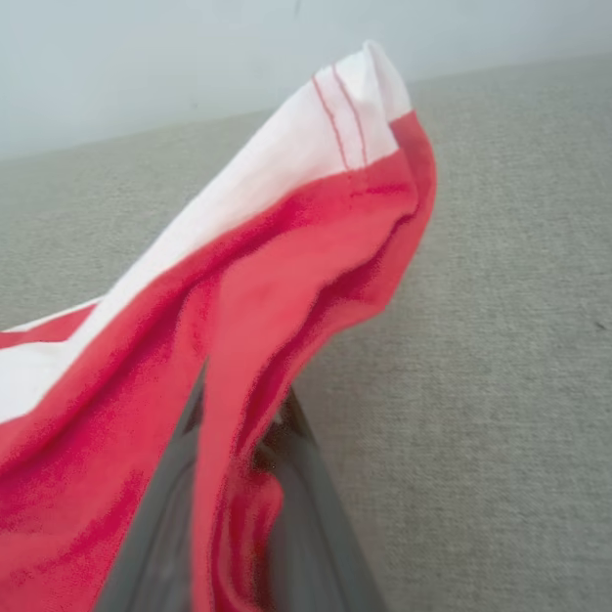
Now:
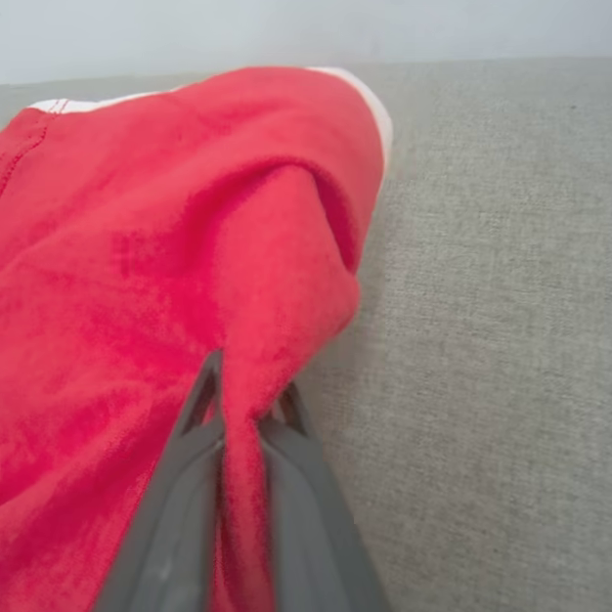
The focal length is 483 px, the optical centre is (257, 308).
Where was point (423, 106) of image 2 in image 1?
[199, 165]
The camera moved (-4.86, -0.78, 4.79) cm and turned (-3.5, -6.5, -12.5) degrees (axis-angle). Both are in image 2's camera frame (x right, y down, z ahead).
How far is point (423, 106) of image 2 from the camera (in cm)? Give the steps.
Match in image 1: (199, 165)
Lens distortion: small
With the camera's turn undone = (199, 165) rotated by (3.5, 6.5, 12.5) degrees = (289, 130)
Disparity in x = 289 - 423 = -134 px
Pixels from centre = 289 - 257 = 32 px
Depth = (focal length * move right - pixels from centre * move ahead) / disparity = (483 * (-4.86) - 32 * 4.79) / (-134) = (-2347.38 - 153.28) / (-134) = -2500.66 / (-134) = 18.7 cm
